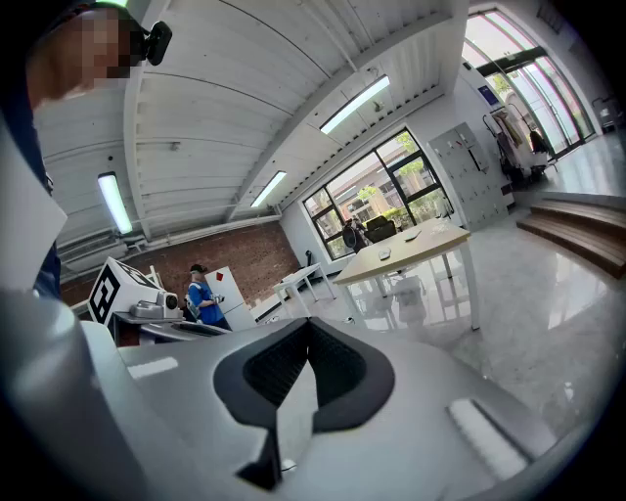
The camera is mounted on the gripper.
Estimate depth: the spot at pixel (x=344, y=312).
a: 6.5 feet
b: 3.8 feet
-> a
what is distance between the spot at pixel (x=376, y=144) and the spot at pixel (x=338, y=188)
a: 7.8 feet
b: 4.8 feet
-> b
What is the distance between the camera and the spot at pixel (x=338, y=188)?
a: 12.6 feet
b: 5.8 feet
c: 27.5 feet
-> a
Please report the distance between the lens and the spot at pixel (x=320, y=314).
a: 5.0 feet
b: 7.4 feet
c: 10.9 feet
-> b
